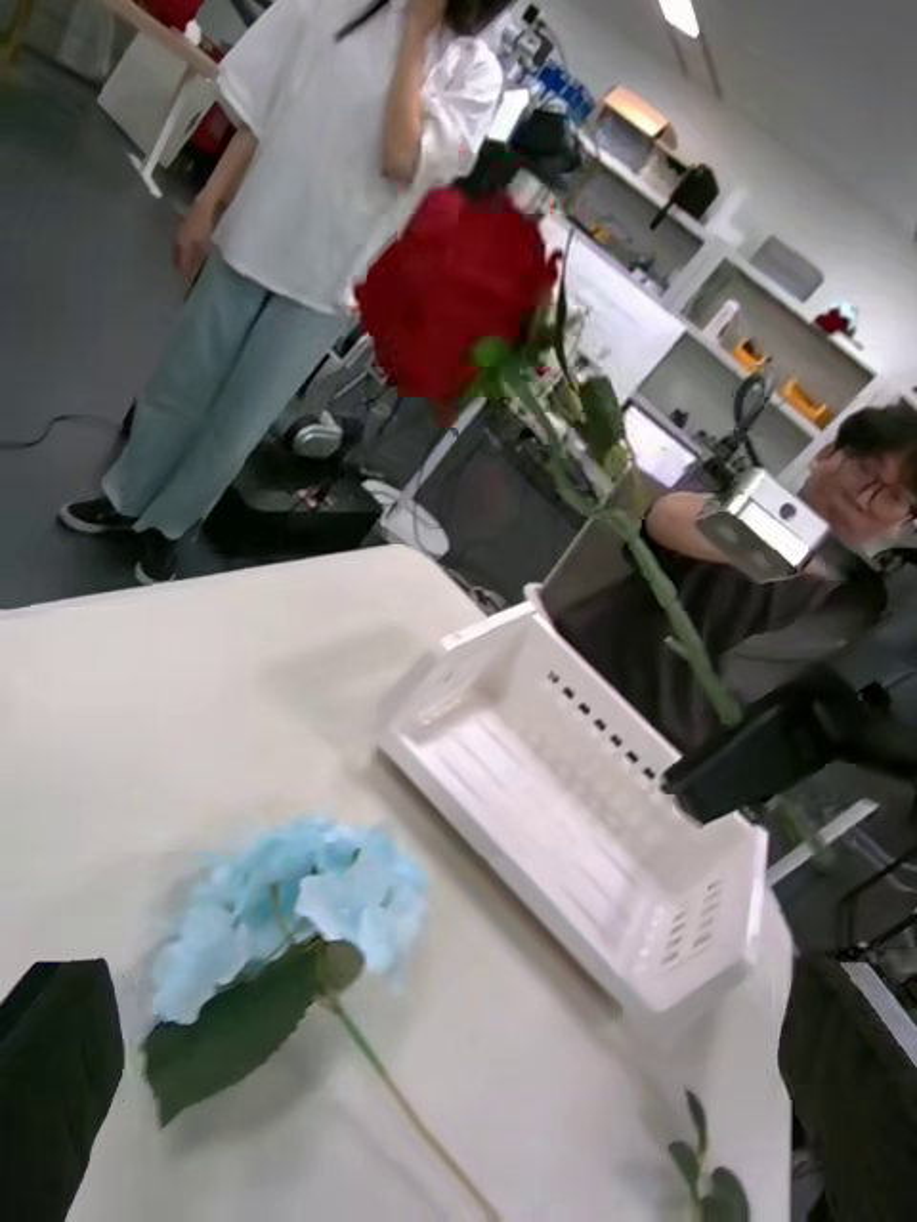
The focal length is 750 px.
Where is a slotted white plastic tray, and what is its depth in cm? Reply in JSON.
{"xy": [574, 802], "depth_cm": 82.5}
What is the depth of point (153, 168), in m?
4.64
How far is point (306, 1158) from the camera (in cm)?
39.1
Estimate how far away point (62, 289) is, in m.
2.73
